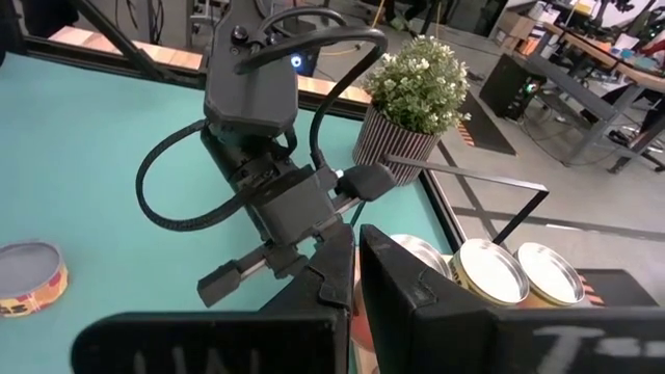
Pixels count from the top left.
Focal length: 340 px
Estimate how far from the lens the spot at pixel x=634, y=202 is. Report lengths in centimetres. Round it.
252
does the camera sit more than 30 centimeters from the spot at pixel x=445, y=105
yes
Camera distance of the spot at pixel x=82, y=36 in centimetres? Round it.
68
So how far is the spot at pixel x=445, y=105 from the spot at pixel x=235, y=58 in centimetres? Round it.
36
